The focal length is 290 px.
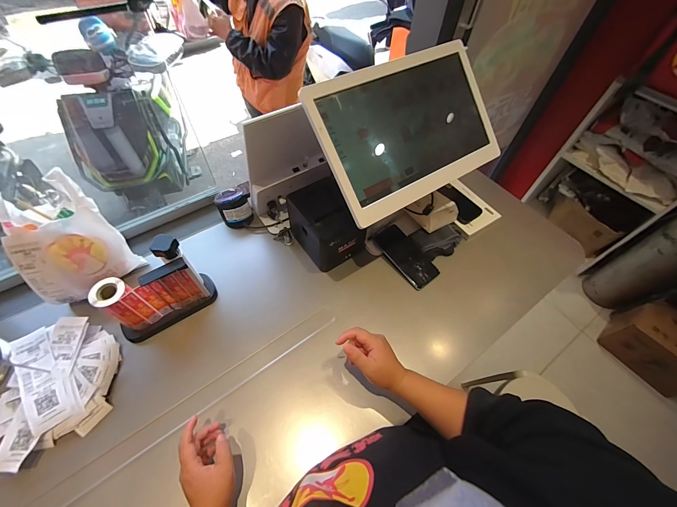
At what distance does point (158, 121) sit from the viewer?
1.660 metres

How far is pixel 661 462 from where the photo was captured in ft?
4.255

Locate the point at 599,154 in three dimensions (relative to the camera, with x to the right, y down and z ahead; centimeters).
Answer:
(119.9, -45.7, 135.5)

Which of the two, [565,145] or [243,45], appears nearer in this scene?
[243,45]

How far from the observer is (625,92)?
3.980ft

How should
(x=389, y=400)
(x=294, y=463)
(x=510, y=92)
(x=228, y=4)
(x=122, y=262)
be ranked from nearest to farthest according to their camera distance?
(x=294, y=463) → (x=389, y=400) → (x=122, y=262) → (x=510, y=92) → (x=228, y=4)

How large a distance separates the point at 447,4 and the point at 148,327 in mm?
971

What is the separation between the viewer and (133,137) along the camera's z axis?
5.204 ft

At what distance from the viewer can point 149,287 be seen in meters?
0.518

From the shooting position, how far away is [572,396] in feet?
4.853

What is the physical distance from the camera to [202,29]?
128.7 centimetres

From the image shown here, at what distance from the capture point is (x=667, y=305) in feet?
4.242

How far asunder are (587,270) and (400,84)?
166.7 cm

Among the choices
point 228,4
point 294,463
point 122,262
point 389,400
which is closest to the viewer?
point 294,463

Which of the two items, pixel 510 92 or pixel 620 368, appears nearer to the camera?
pixel 510 92

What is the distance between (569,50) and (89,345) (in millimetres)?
1917

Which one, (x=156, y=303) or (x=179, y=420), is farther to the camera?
(x=156, y=303)

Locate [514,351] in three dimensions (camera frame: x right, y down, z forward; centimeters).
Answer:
(88.7, 49.1, 148.4)

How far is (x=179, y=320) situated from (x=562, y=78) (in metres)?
1.779

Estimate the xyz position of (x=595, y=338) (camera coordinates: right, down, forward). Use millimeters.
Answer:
(1235, 409, 1415)

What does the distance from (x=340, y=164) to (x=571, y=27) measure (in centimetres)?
127.8

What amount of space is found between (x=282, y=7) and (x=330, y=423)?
1473 mm

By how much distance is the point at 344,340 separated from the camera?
0.473 meters
